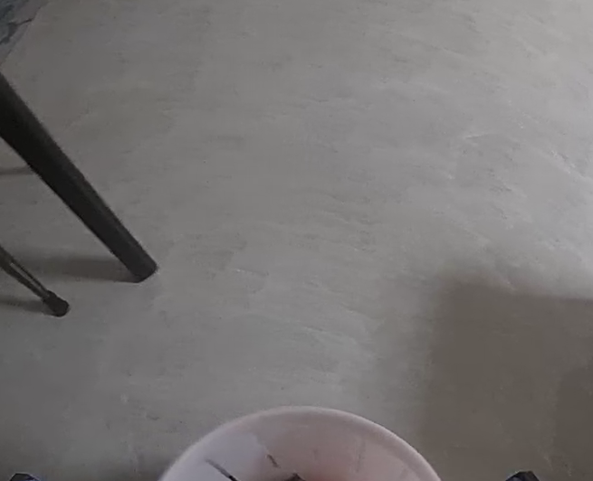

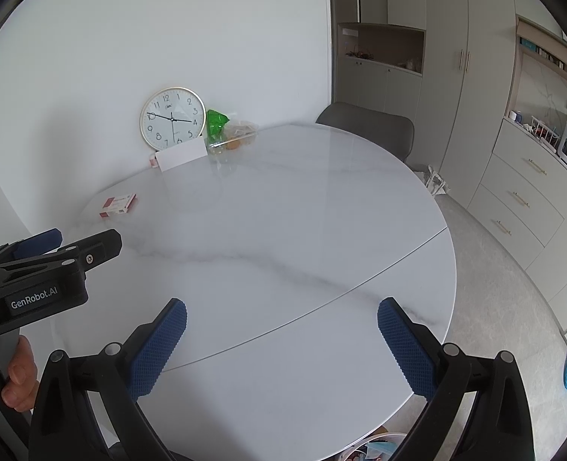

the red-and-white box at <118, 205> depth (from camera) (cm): 63
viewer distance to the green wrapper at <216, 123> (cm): 80
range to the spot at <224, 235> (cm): 53
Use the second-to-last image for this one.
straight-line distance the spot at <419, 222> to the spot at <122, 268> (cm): 62
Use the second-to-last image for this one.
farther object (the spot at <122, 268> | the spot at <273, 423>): spot at <122, 268>
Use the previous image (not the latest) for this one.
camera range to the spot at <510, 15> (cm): 147
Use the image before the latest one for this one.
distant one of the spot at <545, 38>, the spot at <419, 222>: spot at <545, 38>
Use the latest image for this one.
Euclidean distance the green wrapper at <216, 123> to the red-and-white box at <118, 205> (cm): 47
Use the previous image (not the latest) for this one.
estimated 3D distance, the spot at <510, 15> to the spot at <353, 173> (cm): 78
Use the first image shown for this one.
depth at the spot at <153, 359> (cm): 101
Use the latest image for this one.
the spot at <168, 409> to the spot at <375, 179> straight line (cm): 77
